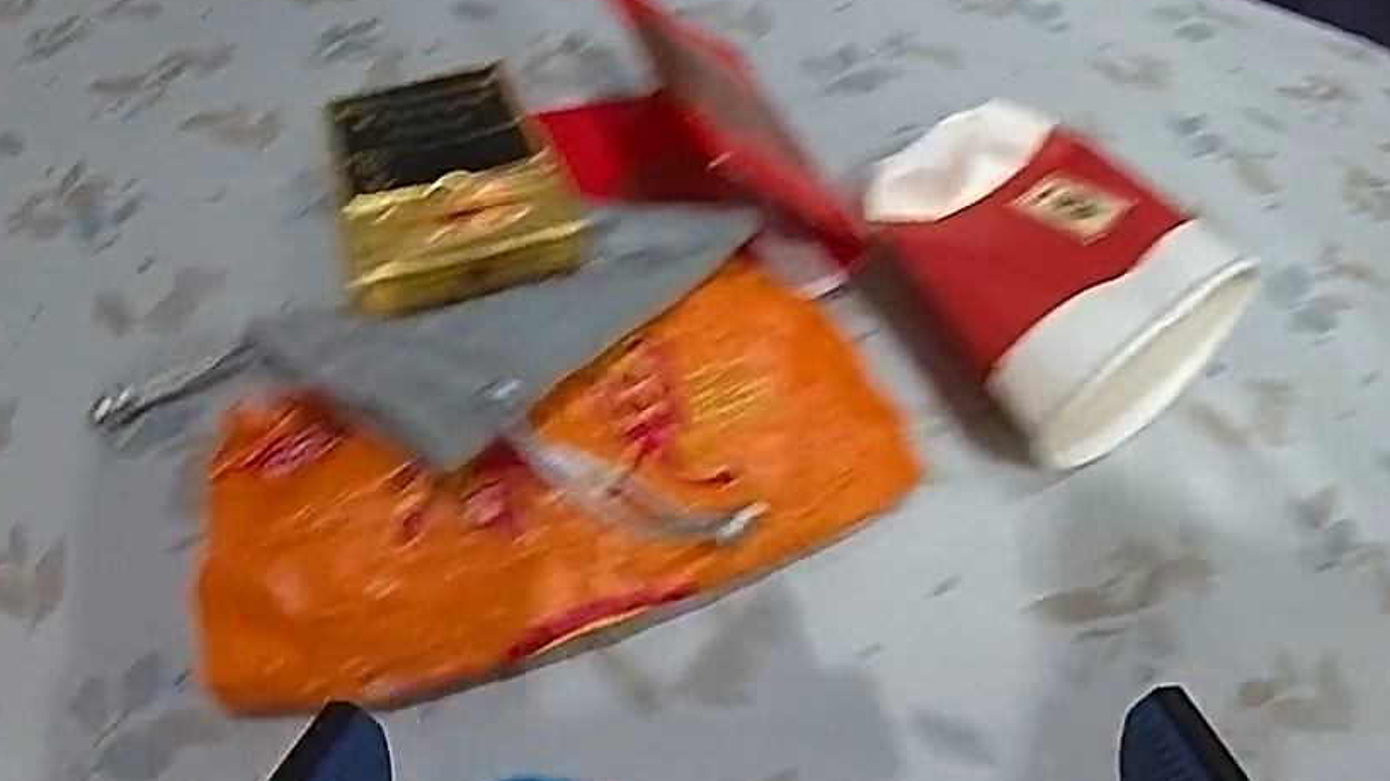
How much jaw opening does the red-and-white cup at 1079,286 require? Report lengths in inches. 3.6 in
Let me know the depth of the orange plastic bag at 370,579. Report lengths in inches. 7.0 in
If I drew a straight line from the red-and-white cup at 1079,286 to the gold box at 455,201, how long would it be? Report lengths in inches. 5.7 in
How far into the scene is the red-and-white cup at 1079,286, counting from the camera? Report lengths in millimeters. 226 mm
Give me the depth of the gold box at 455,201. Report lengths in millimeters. 238 mm
